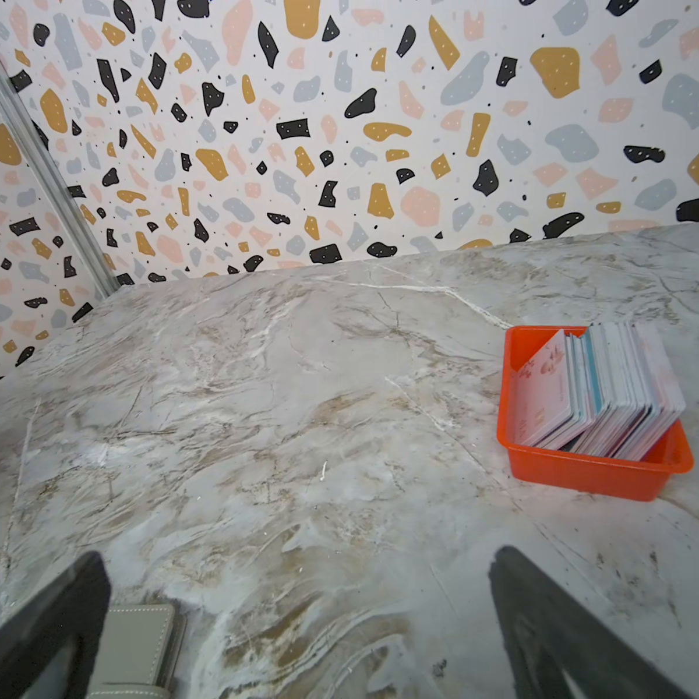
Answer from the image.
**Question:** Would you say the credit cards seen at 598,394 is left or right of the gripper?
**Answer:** right

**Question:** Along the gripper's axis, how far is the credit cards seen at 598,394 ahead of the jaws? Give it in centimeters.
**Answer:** Around 14.4 centimeters to go.

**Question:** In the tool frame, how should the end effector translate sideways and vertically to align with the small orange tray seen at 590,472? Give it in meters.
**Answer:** Move the gripper 0.177 meters right and 0.082 meters down.

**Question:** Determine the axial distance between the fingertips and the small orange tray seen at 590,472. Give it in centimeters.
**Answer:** Something like 11.5 centimeters.

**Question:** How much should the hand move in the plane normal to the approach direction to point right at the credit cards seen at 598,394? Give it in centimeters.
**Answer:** Aligning the claw with the credit cards seen at 598,394 in gripper coordinates takes 18.9 centimeters right and 4.8 centimeters down.

